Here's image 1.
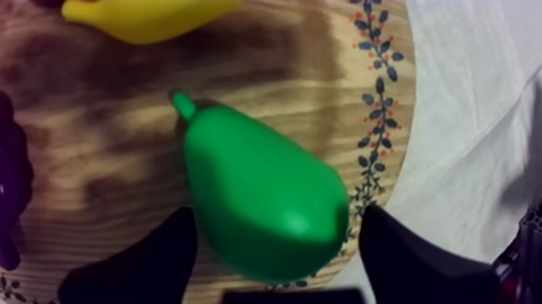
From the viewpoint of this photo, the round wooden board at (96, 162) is 15 cm away.
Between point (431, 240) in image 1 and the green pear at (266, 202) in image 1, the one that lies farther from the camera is point (431, 240) in image 1.
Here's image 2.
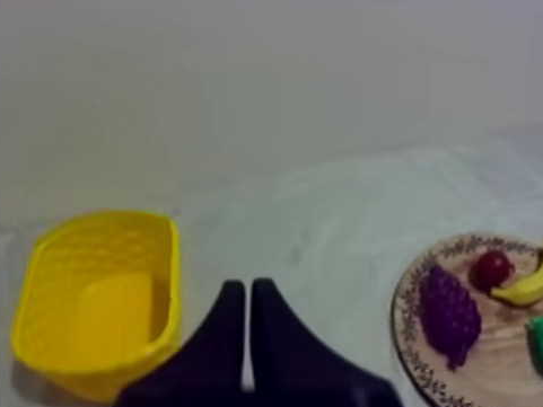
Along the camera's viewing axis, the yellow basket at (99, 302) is 57 cm out.
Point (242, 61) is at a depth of 65 cm.
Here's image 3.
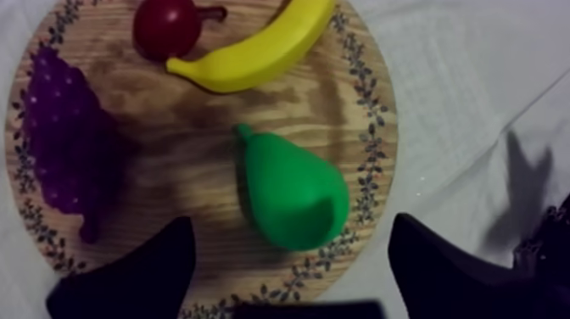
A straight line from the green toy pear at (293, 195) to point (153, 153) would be 11 cm long.
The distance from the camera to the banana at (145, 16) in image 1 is 11 cm.
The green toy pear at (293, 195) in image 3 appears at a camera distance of 20 cm.
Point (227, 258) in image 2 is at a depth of 64 cm.
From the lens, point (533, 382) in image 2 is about 45 cm away.
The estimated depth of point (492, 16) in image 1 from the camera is 19 cm.
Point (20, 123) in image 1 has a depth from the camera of 13 cm.
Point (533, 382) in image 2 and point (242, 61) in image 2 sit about 62 cm from each other.
